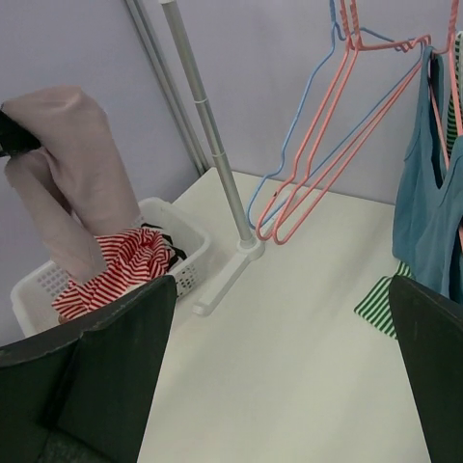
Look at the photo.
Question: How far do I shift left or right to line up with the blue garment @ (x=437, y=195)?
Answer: 18.0 centimetres to the right, roughly.

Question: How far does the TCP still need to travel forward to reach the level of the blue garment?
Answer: Roughly 23.8 centimetres ahead of the tips.

